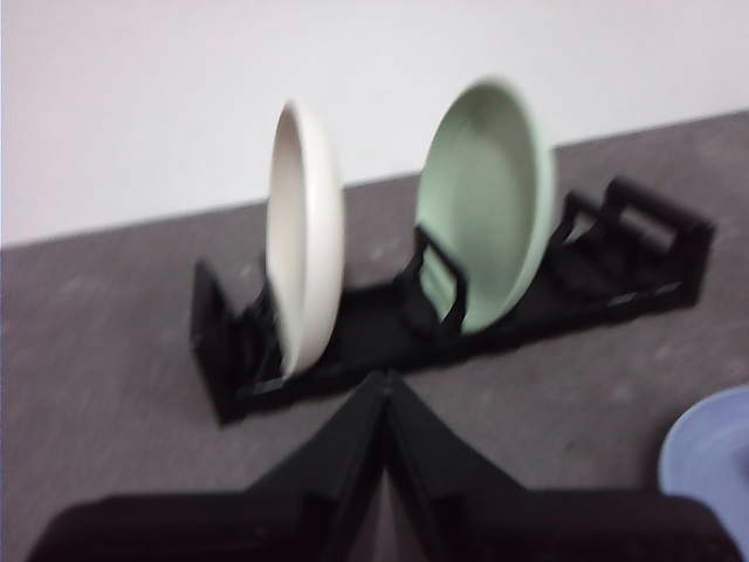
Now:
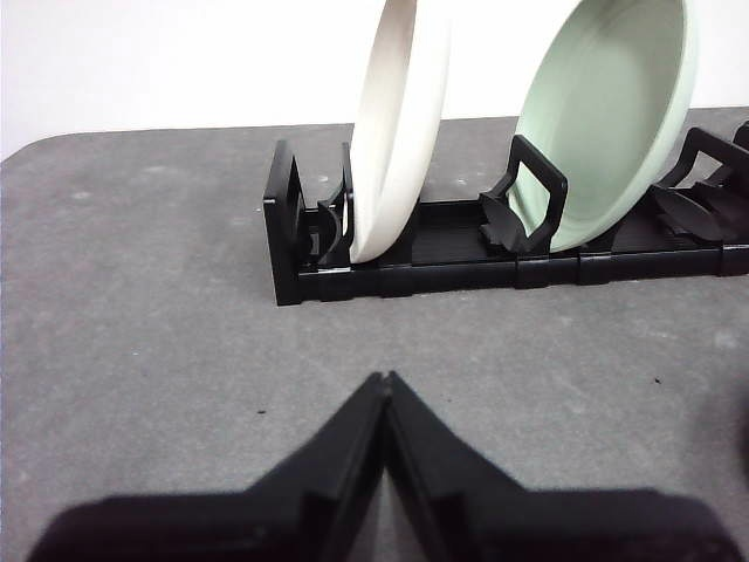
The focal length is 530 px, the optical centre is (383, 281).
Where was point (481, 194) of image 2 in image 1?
[396, 278]
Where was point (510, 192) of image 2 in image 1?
[422, 272]
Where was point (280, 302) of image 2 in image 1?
[223, 421]
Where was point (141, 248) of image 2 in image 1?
[73, 383]
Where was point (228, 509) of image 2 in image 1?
on the gripper
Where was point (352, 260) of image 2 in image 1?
[286, 376]
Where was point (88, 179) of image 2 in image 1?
[4, 307]
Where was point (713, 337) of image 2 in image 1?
[613, 391]
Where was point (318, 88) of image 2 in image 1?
[228, 173]
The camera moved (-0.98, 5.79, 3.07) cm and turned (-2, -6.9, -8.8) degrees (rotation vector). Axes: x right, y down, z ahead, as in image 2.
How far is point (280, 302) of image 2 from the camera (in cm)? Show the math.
Same point in image 1: (223, 421)
Lens distortion: small
With the camera's turn undone = (223, 421) rotated by (2, 6.9, 8.8) degrees = (274, 377)
Parallax in y = 377 - 302 = 75 px
Pixels from centre = 377 - 281 = 96 px
Depth = (focal length * move down - pixels from centre * move ahead) / parallax = (530 * 5.79 - 96 * 3.07) / 75 = (3068.7 - 294.72) / 75 = 2773.98 / 75 = 37.0 cm
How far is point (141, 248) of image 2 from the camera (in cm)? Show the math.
Same point in image 1: (73, 383)
Lens distortion: small
With the camera's turn undone = (73, 383) rotated by (2, 6.9, 8.8) degrees = (145, 318)
Parallax in y = 318 - 248 = 70 px
Pixels from centre = 318 - 281 = 37 px
Depth = (focal length * move down - pixels from centre * move ahead) / parallax = (530 * 5.79 - 37 * 3.07) / 70 = (3068.7 - 113.59) / 70 = 2955.11 / 70 = 42.2 cm
